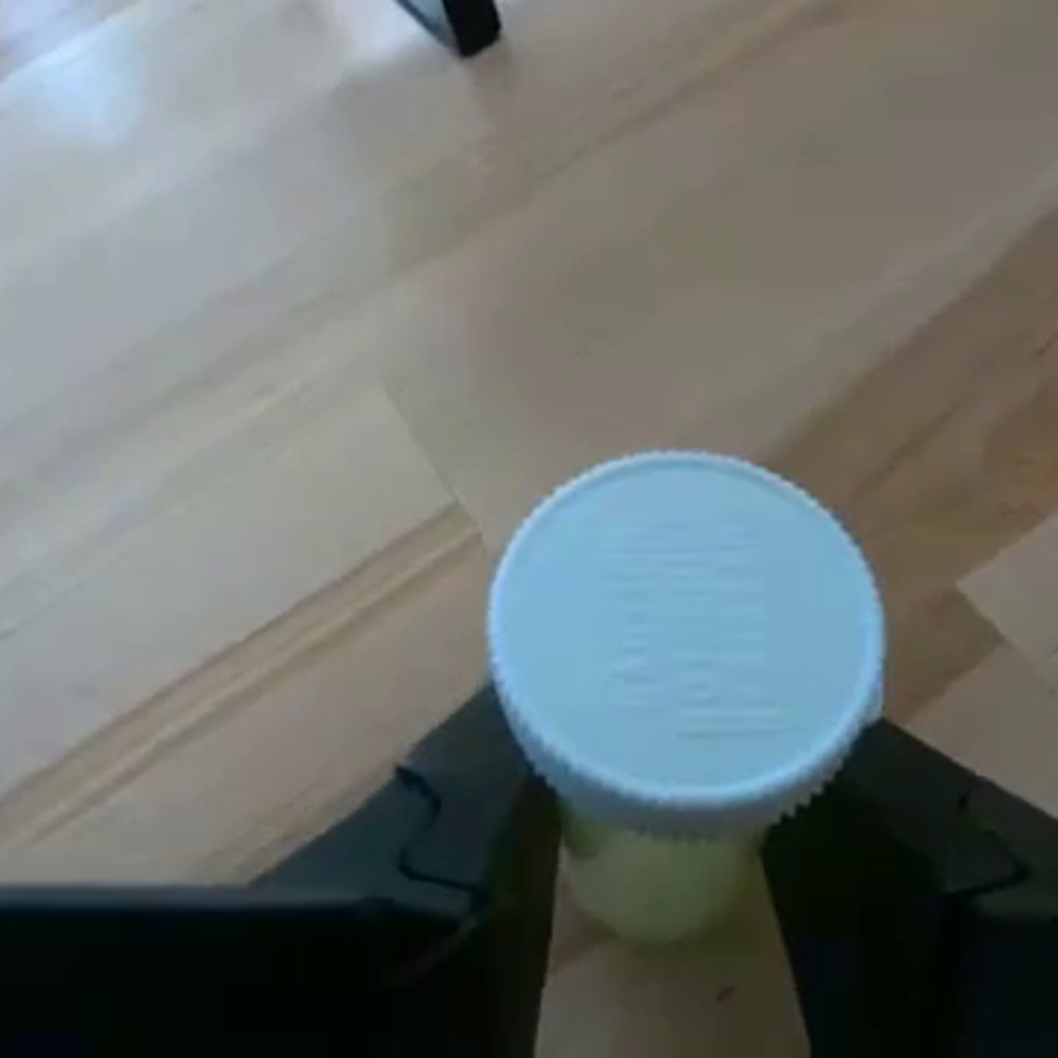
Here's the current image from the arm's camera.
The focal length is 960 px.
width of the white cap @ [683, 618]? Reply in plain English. To grasp the white cap @ [683, 618], the gripper must open about 28 millimetres.
